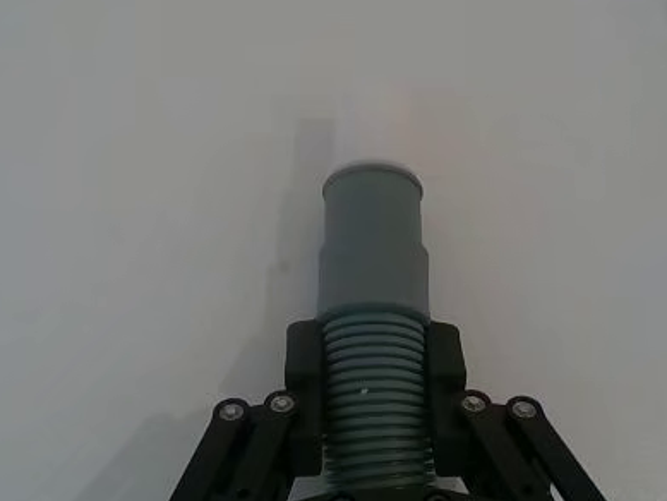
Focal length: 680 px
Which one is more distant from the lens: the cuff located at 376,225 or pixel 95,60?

My answer is pixel 95,60.

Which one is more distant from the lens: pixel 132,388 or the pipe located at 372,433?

My answer is pixel 132,388.

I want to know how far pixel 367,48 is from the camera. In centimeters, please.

19.0 cm, roughly.

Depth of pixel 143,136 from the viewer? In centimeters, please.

The camera is 19.3 cm from pixel 143,136.

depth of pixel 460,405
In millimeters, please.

I'd estimate 138 mm.

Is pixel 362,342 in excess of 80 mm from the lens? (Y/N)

Y.

